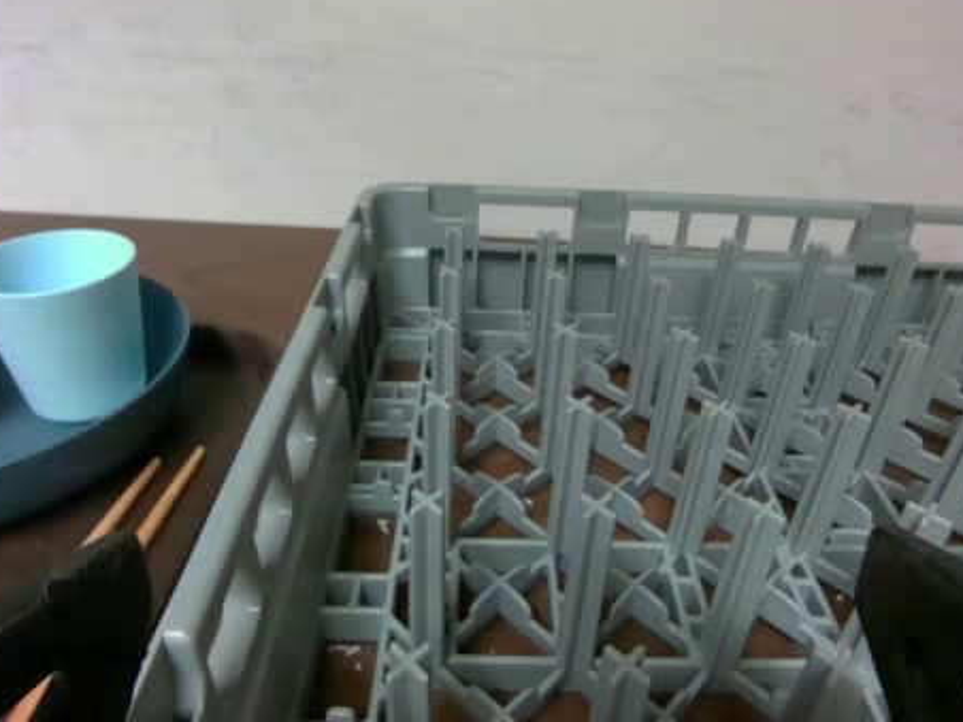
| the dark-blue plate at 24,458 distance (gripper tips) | 26.9cm |
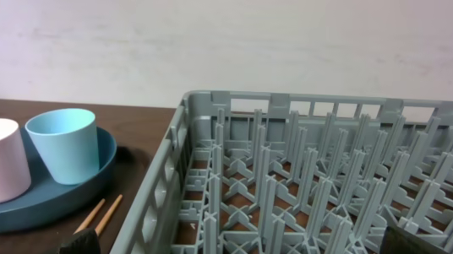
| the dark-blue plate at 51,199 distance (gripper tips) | 26.9cm |
